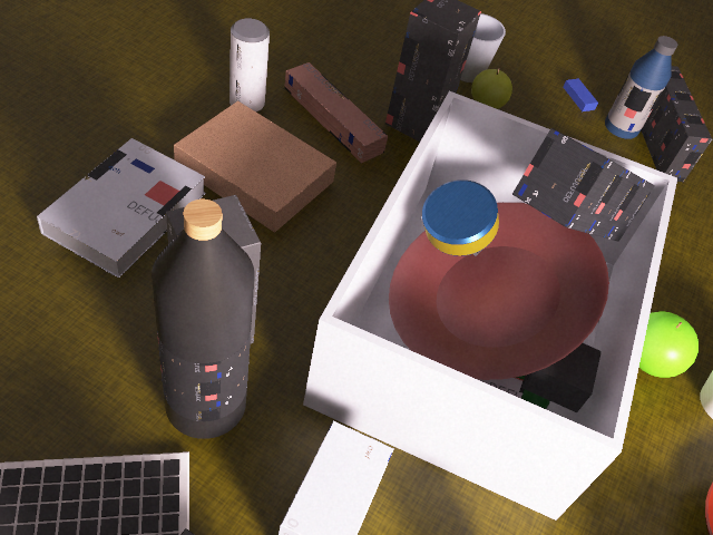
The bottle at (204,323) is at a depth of 0.651 metres.
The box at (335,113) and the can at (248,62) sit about 0.144 metres from each other.
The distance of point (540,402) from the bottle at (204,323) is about 0.419 metres.
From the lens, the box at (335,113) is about 1.126 metres away.
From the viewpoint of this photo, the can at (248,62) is 1.073 metres away.
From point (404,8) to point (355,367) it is 0.844 metres.
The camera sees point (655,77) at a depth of 1.152 metres.
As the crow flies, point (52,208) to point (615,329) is 0.687 metres.
